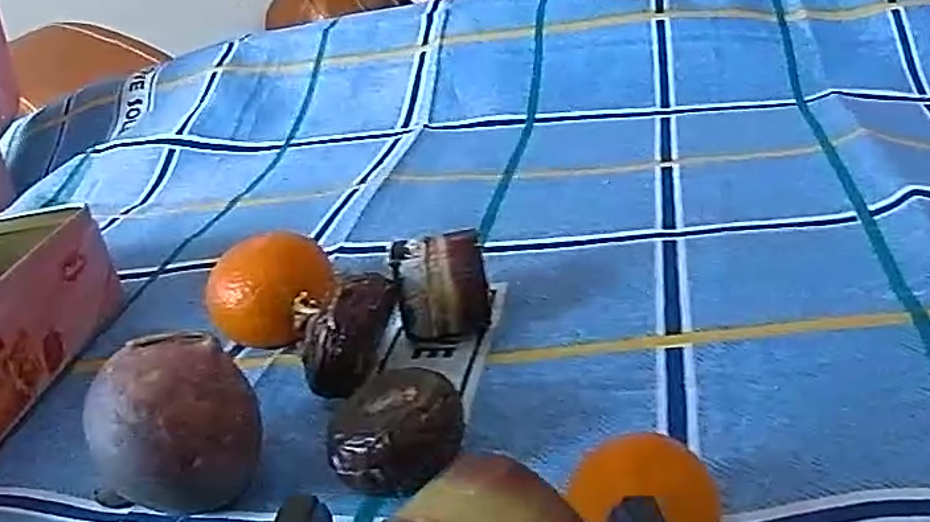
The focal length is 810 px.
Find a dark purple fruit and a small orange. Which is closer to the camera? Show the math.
Dark purple fruit: pixel (398, 431), depth ≈ 19.7 cm
Small orange: pixel (655, 467), depth ≈ 15.8 cm
Compare the depths: 15.8 < 19.7
Answer: small orange
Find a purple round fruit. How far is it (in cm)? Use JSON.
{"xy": [171, 407], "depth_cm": 19.0}
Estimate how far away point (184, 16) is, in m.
2.404
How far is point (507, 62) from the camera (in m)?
0.488
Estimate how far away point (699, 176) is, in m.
0.352
